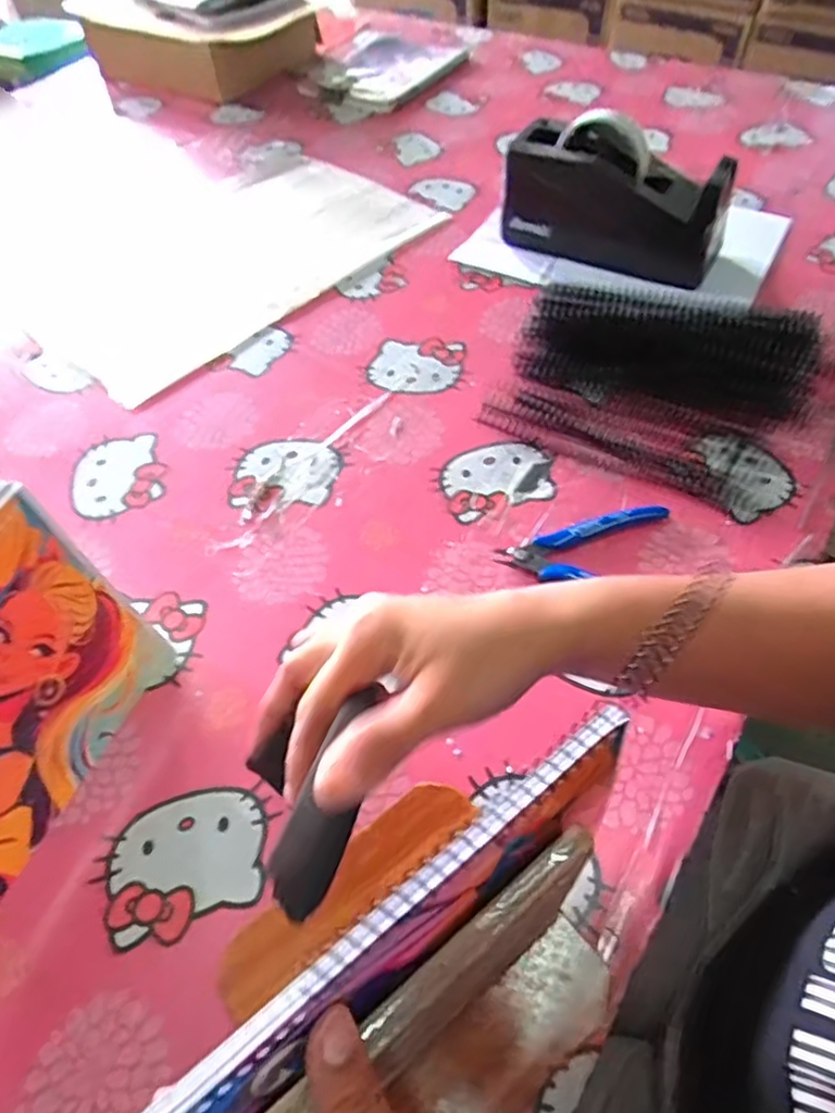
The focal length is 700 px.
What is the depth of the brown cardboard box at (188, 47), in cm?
101.7
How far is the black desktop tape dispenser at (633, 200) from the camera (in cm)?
65.2
